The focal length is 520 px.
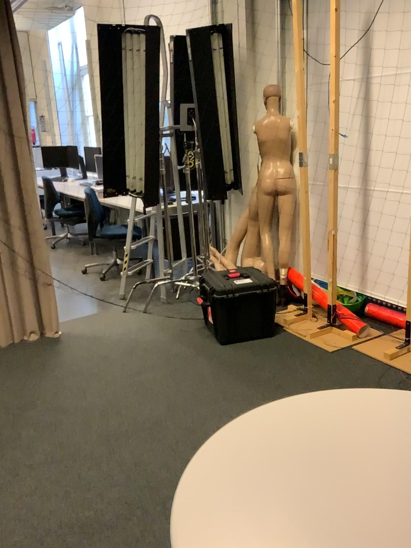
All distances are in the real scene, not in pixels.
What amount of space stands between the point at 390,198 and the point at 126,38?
225 centimetres

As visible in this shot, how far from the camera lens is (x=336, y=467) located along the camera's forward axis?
120 cm

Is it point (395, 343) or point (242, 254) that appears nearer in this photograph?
point (395, 343)

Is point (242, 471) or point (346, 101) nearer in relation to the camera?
point (242, 471)

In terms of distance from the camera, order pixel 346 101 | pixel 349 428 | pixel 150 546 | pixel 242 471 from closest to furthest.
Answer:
pixel 242 471, pixel 349 428, pixel 150 546, pixel 346 101

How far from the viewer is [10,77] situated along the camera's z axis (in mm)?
3450

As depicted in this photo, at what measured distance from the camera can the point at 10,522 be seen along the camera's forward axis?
2.09m

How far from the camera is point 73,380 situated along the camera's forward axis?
10.7 feet

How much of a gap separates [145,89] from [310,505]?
3.58 metres

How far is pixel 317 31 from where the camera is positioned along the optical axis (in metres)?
3.33

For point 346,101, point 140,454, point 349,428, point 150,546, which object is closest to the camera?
point 349,428

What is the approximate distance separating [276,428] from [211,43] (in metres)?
3.39

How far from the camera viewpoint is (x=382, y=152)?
11.5ft

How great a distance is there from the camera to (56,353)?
12.0 ft

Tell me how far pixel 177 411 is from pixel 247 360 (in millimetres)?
746

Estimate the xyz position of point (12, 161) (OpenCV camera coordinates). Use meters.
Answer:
(-1.34, -0.78, 3.58)

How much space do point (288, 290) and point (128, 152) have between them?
1.70 meters

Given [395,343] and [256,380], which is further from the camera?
[395,343]

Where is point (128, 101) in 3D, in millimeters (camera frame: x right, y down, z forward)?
(-591, -1330, 3976)

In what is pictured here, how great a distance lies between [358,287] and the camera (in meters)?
4.00

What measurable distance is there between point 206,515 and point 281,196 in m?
3.35

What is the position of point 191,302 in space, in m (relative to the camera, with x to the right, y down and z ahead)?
(-0.12, 0.25, 4.59)

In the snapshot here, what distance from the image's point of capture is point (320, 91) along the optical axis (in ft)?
11.3
